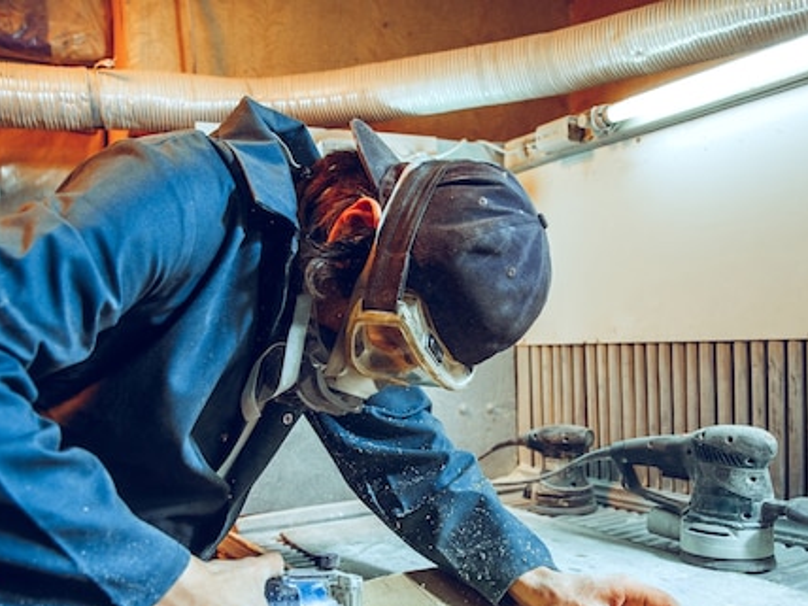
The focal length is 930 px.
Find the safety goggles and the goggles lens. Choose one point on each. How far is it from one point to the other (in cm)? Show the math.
Safety goggles: pixel (395, 310), depth: about 89.1 cm
Goggles lens: pixel (403, 348), depth: about 94.6 cm
Gap in the image plane: about 3.4 cm
Depth gap = 94.6 - 89.1 = 5.5 cm
Distance = sqrt(gap in the image plane^2 + depth gap^2) = sqrt(3.4^2 + 5.5^2) = 6.5 cm
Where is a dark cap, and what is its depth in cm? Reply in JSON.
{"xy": [461, 246], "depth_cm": 89.0}
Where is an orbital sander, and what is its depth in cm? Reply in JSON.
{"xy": [714, 493], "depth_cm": 128.7}
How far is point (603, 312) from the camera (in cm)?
174.1
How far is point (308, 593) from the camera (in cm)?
94.7
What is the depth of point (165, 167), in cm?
87.2
